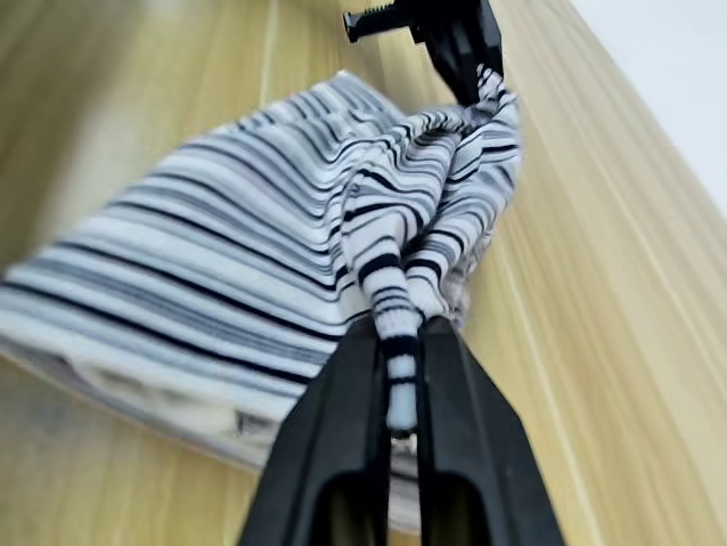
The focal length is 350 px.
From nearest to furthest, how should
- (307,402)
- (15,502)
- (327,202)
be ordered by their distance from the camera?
(307,402) → (15,502) → (327,202)

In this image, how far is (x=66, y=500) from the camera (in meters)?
0.095

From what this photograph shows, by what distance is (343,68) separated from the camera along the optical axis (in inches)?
11.26

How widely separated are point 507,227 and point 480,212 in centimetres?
16.8

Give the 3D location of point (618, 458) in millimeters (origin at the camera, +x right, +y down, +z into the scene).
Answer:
(162, 118, 210)

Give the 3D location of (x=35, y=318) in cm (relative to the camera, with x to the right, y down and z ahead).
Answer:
(-9.9, 1.4, 10.6)

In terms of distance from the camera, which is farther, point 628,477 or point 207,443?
point 628,477

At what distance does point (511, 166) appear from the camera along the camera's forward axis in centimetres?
16.4

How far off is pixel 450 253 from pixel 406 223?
1.8cm

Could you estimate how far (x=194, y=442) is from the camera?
4.57 inches

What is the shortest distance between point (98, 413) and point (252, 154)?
114mm

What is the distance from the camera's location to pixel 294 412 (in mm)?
61

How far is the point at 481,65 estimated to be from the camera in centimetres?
20.8

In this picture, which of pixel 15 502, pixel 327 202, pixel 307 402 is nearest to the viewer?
pixel 307 402

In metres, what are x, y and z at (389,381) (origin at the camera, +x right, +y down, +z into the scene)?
(0.005, 0.022, 0.069)

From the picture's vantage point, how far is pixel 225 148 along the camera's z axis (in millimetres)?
154

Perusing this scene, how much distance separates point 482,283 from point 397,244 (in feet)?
0.515

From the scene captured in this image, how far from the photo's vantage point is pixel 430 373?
0.210 feet

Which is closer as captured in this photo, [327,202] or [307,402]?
[307,402]

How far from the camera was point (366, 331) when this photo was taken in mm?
76

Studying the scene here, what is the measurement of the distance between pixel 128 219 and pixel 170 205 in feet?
0.049

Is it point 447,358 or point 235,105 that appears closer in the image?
point 447,358

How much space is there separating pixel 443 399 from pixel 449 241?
61mm
